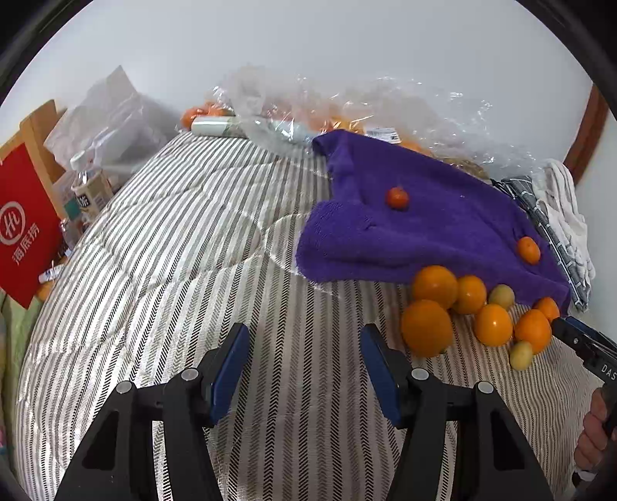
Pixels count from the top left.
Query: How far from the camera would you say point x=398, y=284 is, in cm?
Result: ~16.6 centimeters
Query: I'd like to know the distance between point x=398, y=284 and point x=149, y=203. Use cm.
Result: ~22.9 centimeters
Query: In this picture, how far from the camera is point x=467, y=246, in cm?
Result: ~21.0 centimeters
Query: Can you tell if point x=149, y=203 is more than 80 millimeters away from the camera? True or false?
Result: True
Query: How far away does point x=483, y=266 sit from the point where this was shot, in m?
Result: ~0.148 meters
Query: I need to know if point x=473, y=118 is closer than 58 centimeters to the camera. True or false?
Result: True
